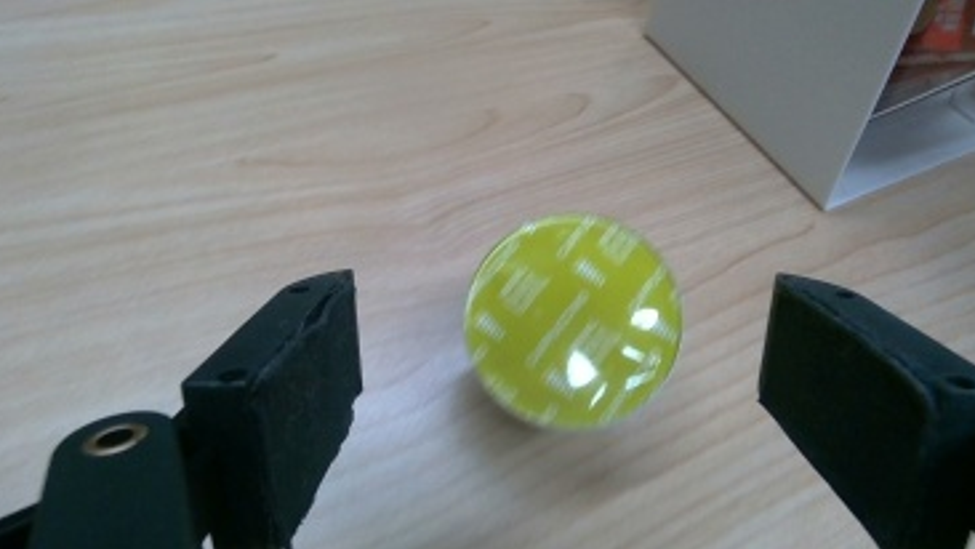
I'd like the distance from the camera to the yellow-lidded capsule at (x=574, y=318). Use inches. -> Approximately 5.3 in.
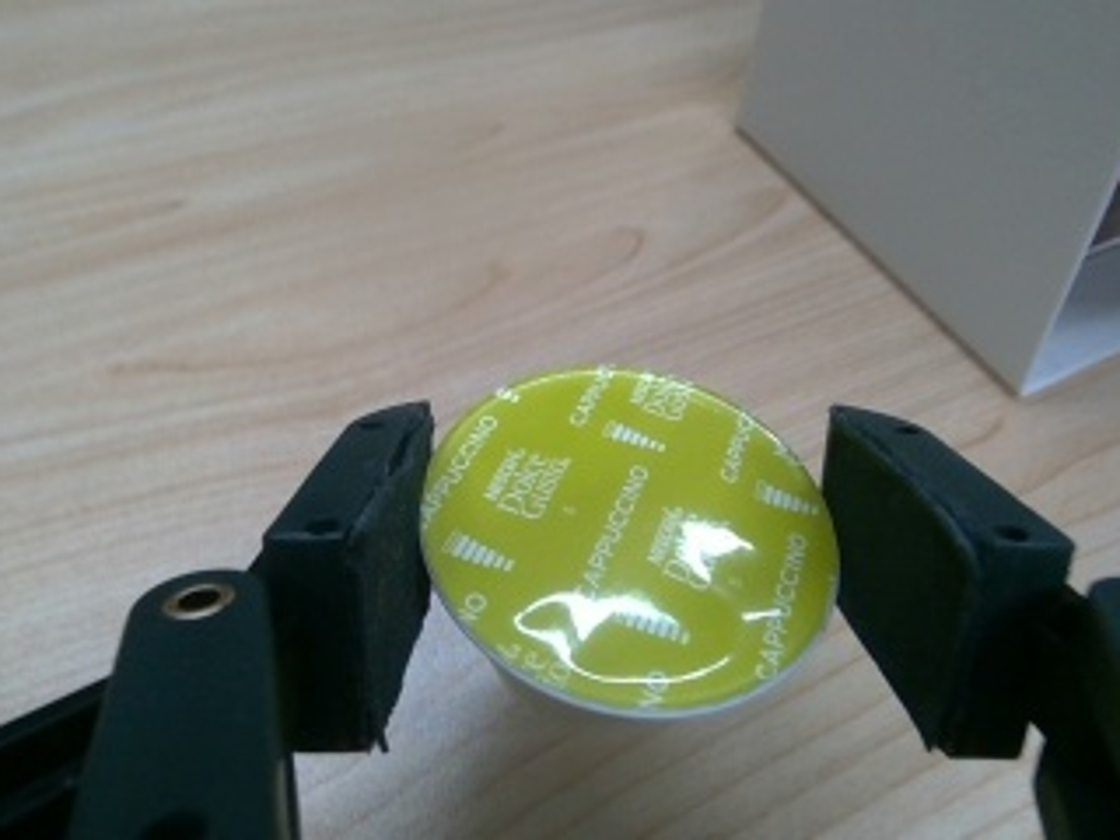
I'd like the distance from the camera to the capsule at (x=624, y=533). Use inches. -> Approximately 3.4 in.
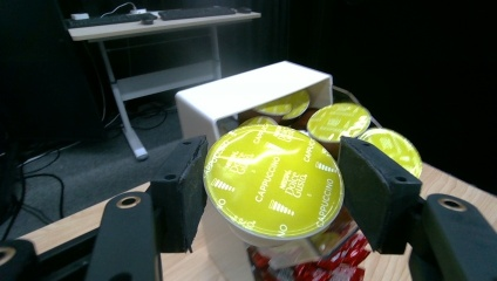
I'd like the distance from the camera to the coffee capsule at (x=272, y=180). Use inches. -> Approximately 3.5 in.
